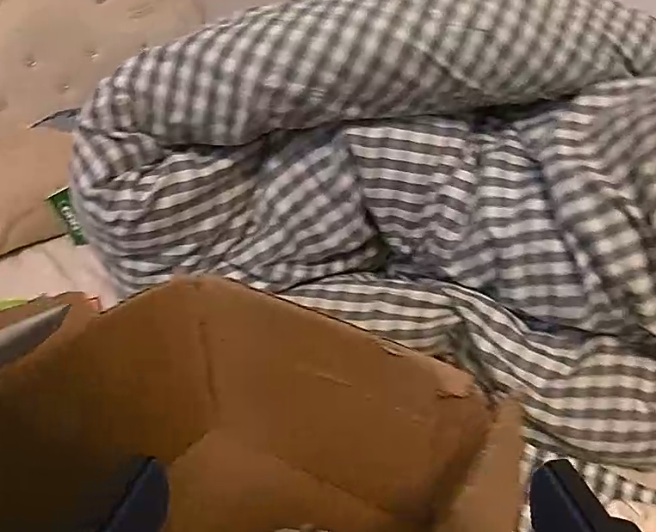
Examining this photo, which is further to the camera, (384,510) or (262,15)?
(262,15)

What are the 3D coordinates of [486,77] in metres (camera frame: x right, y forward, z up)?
(0.128, 0.406, 0.157)

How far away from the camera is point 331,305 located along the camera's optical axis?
1.611ft

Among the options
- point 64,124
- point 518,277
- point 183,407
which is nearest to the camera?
point 183,407

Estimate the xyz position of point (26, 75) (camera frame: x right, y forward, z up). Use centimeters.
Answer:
(-72.4, 107.5, 47.4)

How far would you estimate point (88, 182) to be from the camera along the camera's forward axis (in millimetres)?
417

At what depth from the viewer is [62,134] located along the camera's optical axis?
862mm

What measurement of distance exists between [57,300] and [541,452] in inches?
15.43

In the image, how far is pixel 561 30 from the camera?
1.302 feet

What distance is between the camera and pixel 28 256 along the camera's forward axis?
0.707 metres

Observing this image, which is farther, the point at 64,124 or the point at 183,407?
the point at 64,124

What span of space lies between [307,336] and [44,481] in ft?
0.658

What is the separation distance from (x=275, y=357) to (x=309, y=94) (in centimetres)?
20.3

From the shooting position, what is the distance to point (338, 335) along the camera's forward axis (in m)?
0.318

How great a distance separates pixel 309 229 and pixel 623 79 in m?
0.325

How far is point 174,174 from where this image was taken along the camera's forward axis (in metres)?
0.440

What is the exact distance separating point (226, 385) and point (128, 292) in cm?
17.5

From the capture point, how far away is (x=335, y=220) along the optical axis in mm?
493

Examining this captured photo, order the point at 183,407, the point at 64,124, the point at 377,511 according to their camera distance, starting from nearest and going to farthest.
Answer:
1. the point at 377,511
2. the point at 183,407
3. the point at 64,124

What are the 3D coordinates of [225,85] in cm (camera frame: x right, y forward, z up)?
(-8.1, 40.1, 14.4)

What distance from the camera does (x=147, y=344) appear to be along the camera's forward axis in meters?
0.355

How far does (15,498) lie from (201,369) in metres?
0.176

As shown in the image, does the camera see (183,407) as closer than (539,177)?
Yes
